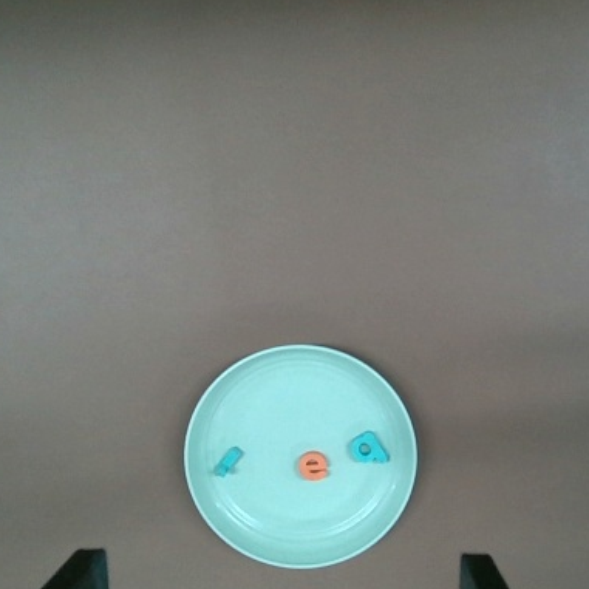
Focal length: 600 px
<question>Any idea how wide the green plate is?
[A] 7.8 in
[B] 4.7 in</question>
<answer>[A] 7.8 in</answer>
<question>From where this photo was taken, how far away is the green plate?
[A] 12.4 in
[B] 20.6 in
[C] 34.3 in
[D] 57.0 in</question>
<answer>[B] 20.6 in</answer>
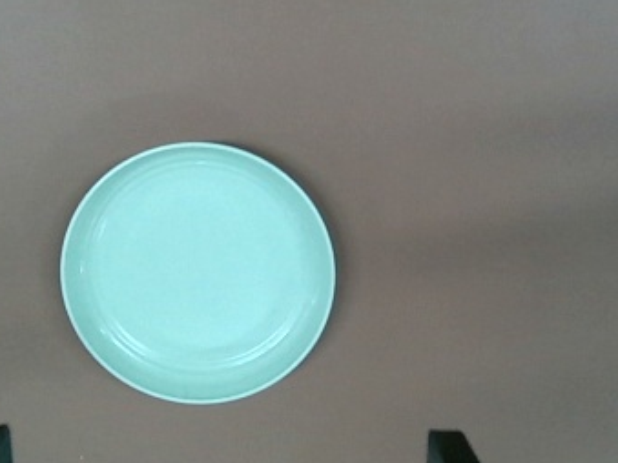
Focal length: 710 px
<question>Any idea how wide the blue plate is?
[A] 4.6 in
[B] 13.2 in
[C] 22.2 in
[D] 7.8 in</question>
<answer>[D] 7.8 in</answer>
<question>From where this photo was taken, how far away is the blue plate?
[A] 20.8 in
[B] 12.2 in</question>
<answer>[A] 20.8 in</answer>
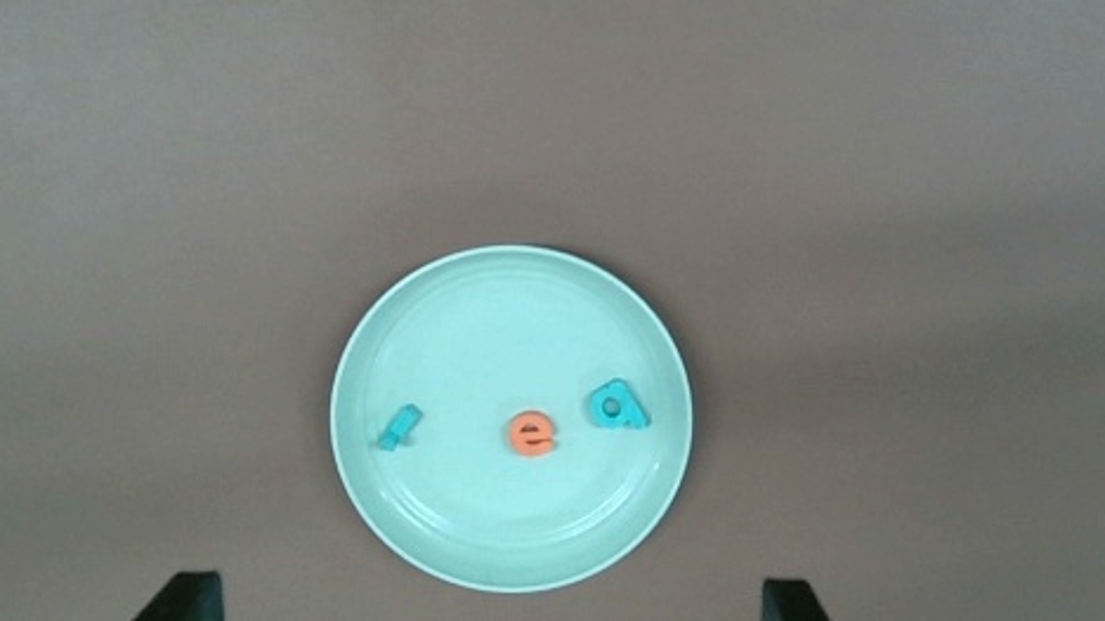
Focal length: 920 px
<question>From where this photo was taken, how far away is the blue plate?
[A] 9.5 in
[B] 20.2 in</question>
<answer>[B] 20.2 in</answer>
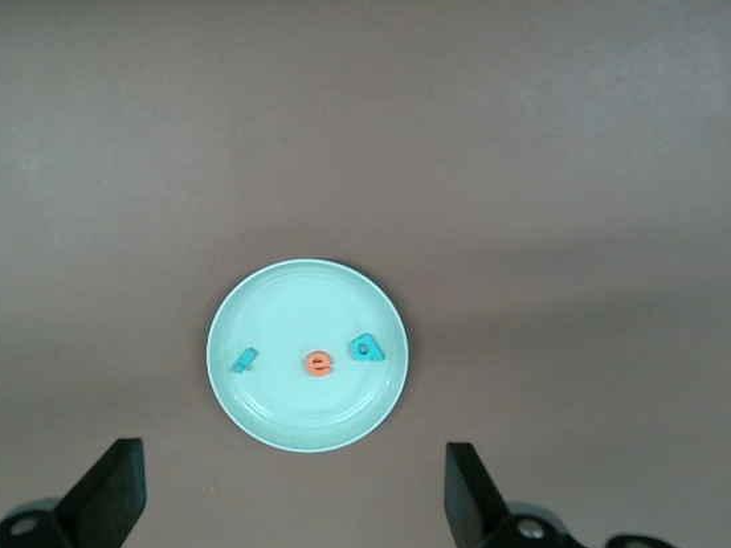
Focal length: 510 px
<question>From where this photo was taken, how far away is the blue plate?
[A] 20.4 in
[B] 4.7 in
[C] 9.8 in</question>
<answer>[A] 20.4 in</answer>
